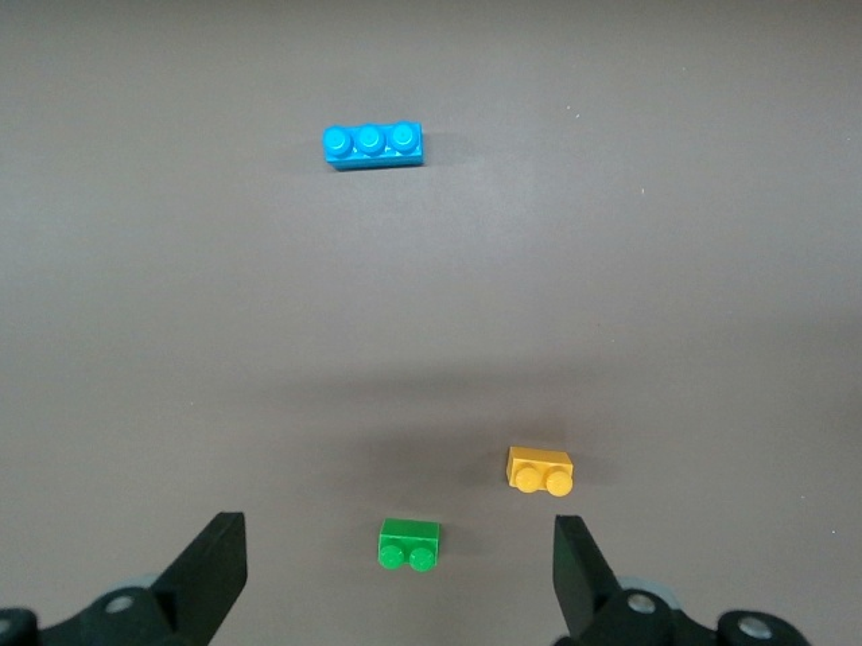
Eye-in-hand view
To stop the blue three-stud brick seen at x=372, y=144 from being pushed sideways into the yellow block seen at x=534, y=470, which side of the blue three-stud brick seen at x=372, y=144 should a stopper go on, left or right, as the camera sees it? Right.
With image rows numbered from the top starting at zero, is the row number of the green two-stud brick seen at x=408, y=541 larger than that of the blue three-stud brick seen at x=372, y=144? Yes.
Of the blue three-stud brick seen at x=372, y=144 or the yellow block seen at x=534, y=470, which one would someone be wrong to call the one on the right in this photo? The blue three-stud brick.
